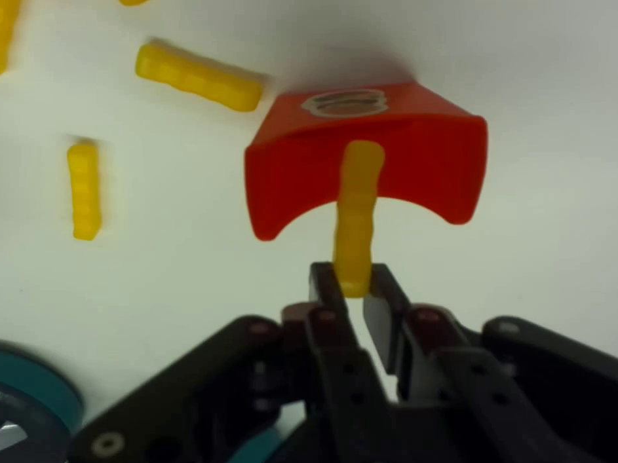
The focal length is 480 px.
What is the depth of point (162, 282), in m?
0.28
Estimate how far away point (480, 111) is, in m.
0.21
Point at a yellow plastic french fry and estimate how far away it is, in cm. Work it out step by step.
Pixel: (364, 157)
Edge pixels: (337, 216), (372, 220)
Span in the image = √((372 - 337)² + (220 - 216)²) = 35 px
Actual span ≈ 1.2 cm
Depth = focal length · actual span / span in the image = 480 · 1.2 / 35 = 16.5 cm
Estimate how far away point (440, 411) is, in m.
0.10
